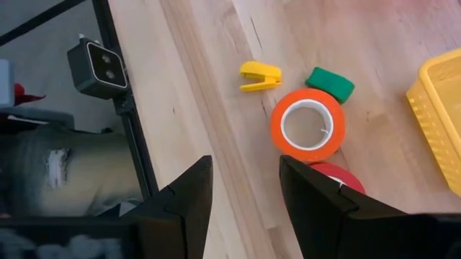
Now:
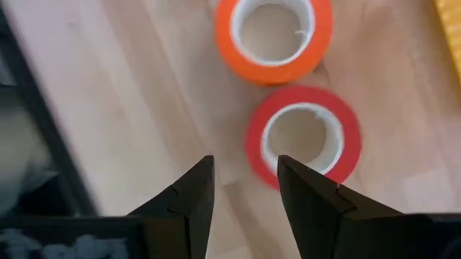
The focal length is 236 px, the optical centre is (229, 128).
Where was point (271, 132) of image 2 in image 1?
hidden
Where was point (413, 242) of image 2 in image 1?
on the gripper
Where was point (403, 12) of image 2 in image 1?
[394, 118]
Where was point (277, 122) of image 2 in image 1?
hidden
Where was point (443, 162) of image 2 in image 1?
hidden
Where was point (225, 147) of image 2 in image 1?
[269, 200]
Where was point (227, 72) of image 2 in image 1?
[274, 148]
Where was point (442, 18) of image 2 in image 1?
[421, 125]
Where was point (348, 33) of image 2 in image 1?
[357, 129]
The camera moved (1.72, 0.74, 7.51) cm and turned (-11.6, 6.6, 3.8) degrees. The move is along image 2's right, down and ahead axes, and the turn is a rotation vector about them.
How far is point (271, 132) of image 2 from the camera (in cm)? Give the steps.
Match in image 1: hidden, so can't triangulate
Depth by eye ≈ 14.9 cm
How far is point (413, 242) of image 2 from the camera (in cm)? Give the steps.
Match in image 1: it moves with the camera, so can't triangulate
Depth by eye ≈ 4.0 cm
